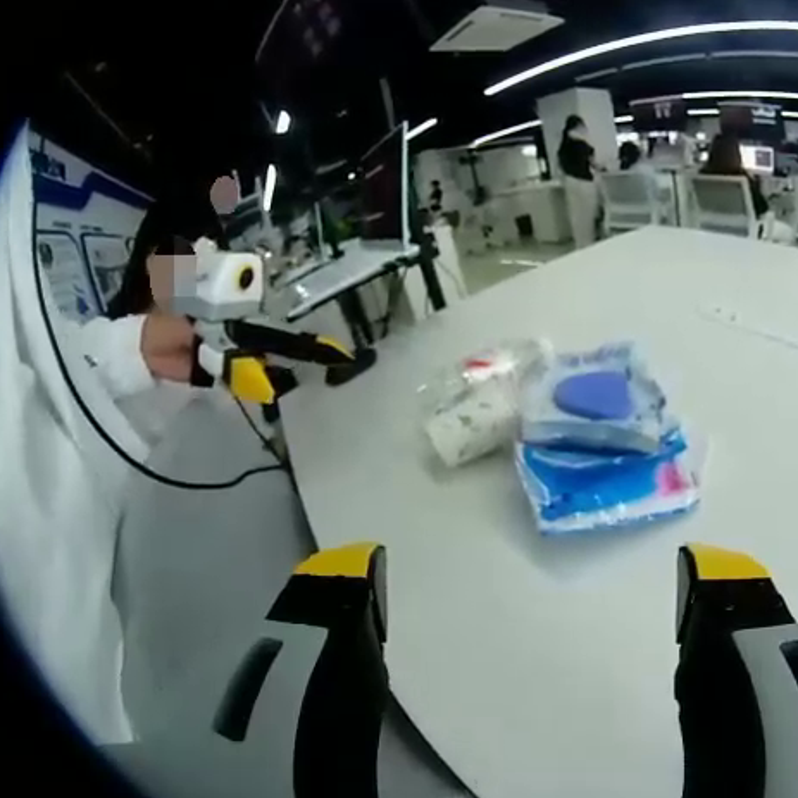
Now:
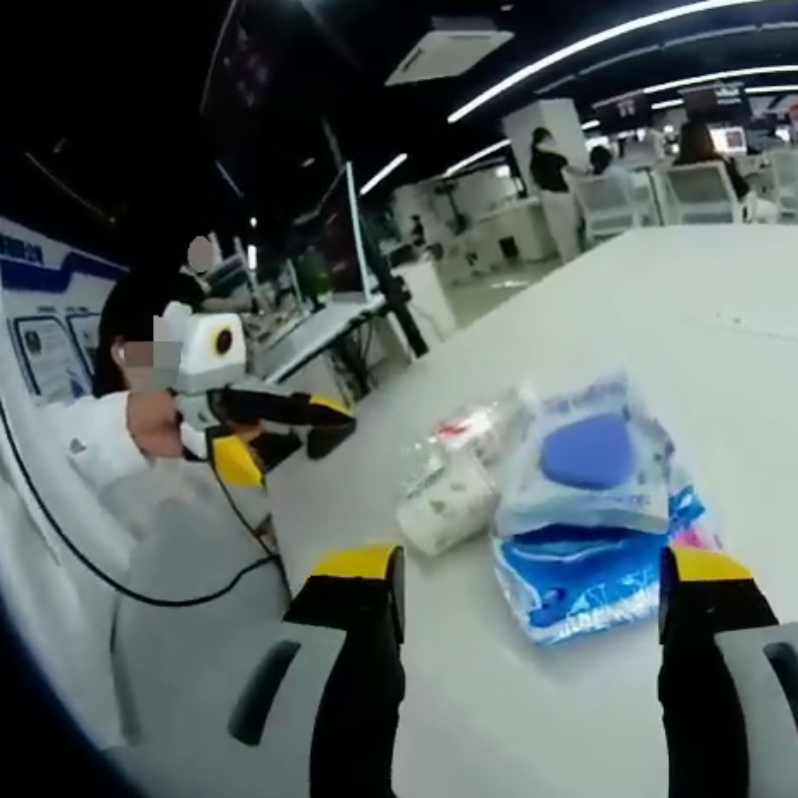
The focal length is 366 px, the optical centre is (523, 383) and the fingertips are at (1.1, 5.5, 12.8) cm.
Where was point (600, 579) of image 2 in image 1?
[599, 489]
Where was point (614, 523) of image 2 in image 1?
[616, 439]
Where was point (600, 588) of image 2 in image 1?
[597, 497]
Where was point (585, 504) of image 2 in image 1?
[592, 426]
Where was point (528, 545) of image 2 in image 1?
[545, 450]
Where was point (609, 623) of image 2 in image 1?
[602, 526]
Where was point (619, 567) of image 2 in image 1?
[616, 480]
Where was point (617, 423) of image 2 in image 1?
[620, 379]
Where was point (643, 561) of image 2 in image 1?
[635, 478]
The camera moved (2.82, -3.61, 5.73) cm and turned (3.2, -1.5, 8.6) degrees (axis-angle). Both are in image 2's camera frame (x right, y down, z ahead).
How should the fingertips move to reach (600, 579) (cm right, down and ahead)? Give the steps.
Same point in image 1: (599, 489)
Lens distortion: too large to triangulate
Estimated depth ≈ 19.2 cm
Right of the camera ≈ 4.6 cm
Down from the camera ≈ 11.7 cm
From the fingertips = (right, down, depth) − fingertips = (4.6, 11.7, 19.2) − (1.1, 5.5, 12.8) = (3.5, 6.2, 6.4) cm
Would closing now pinch that exact spot? no
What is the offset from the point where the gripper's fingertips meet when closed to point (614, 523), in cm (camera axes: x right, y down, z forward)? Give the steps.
Same point in image 1: (616, 439)
Lens distortion: too large to triangulate
Estimated depth ≈ 19.7 cm
Right of the camera ≈ 5.3 cm
Down from the camera ≈ 8.1 cm
From the fingertips = (right, down, depth) − fingertips = (5.3, 8.1, 19.7) − (1.1, 5.5, 12.8) = (4.2, 2.6, 6.9) cm
Would closing now pinch that exact spot? no
